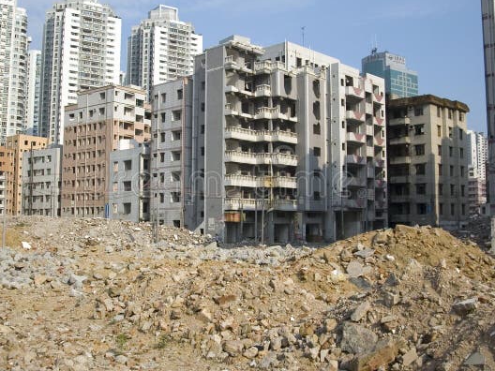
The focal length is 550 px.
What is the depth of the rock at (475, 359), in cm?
923.4
